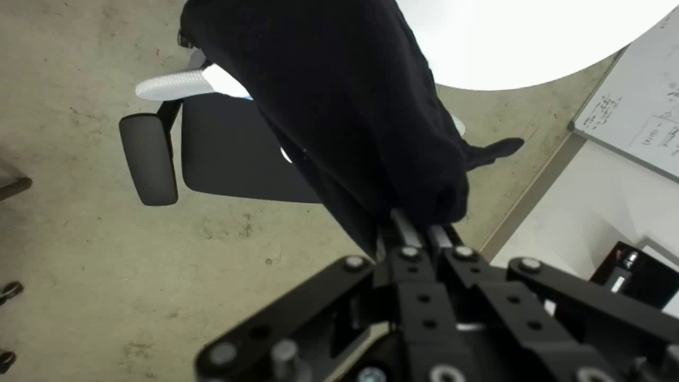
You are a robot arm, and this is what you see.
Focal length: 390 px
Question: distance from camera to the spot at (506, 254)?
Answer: 71.7 inches

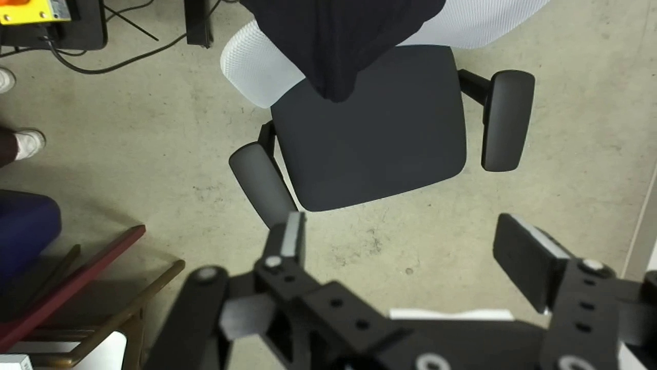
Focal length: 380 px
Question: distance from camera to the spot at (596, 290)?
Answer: 4.0 inches

